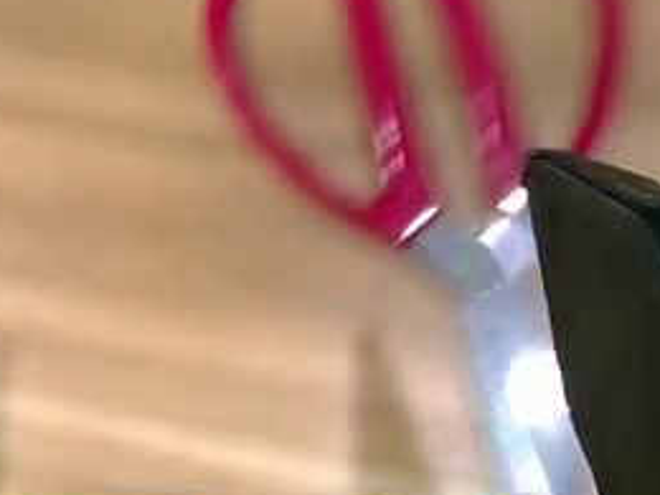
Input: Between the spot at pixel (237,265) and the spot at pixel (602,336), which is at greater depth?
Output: the spot at pixel (237,265)
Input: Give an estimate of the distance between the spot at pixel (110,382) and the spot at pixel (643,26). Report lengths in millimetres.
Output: 140 mm
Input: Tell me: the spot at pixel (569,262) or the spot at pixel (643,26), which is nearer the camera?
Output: the spot at pixel (569,262)
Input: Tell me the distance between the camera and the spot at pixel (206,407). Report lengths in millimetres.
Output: 206 mm
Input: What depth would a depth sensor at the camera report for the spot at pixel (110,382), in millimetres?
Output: 208 mm
